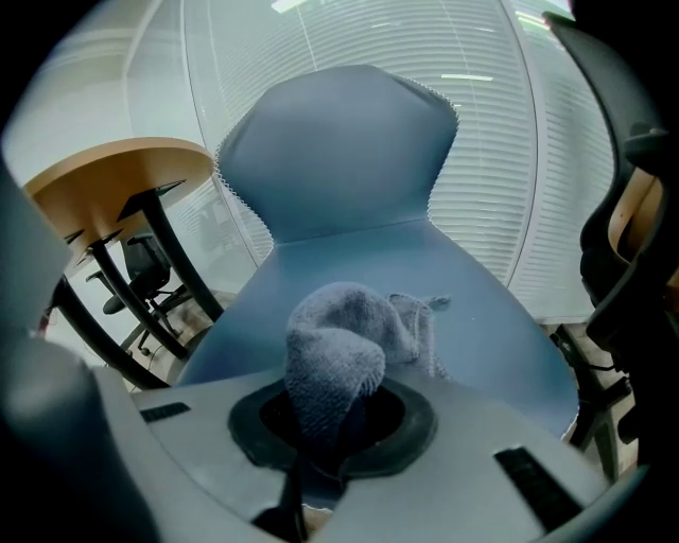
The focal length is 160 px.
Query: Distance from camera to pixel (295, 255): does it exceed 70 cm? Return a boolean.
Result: False
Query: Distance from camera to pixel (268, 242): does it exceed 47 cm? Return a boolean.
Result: True
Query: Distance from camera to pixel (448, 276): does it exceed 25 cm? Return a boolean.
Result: False
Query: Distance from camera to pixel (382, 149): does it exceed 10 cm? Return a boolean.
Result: True
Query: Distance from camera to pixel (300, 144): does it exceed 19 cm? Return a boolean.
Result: True
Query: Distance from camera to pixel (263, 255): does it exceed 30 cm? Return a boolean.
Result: True
